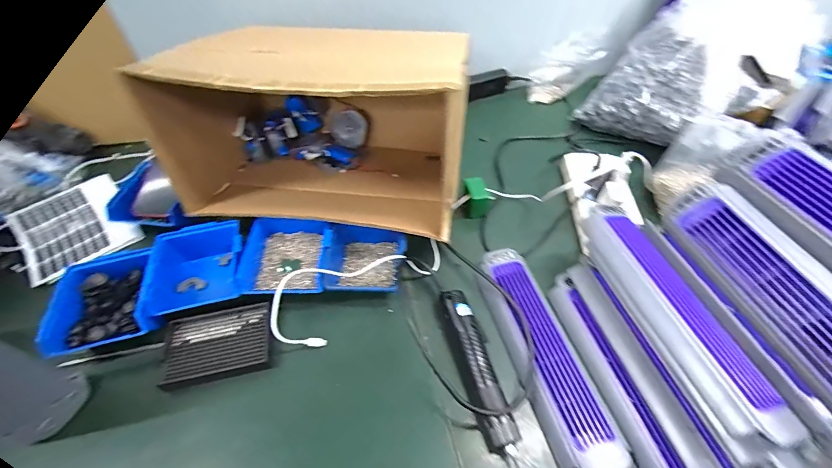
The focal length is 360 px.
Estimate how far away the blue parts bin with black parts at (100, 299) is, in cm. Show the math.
Opposite edges: (37, 349), (154, 318)
Actual span ≈ 17.2 cm
Span in pixels = √((154 − 37)² + (349 − 318)²) = 121 px
Depth = focal length × actual span / span in pixels = 360 × 17.2 / 121 = 51.2 cm
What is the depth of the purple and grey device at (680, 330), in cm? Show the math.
Opposite edges: (590, 215), (784, 447)
Actual span ≈ 35.6 cm
Span in pixels = √((784 − 590)² + (447 − 215)²) = 302 px
Depth = focal length × actual span / span in pixels = 360 × 35.6 / 302 = 42.4 cm
